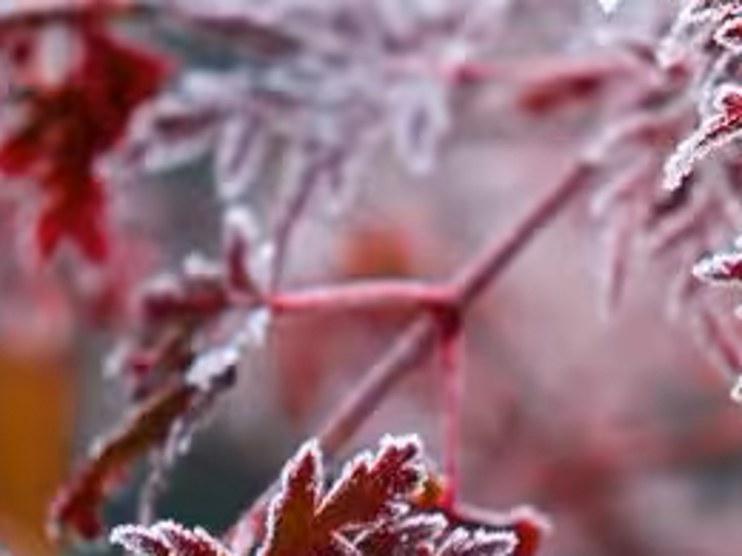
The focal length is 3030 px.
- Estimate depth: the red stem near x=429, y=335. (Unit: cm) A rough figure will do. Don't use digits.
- forty-one centimetres
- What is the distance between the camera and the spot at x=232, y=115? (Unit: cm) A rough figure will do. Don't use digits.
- forty-four centimetres
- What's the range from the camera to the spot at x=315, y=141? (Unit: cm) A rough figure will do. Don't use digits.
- forty-four centimetres
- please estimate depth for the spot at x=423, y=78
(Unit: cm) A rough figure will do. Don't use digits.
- forty-five centimetres
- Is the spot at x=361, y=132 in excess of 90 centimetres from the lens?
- no
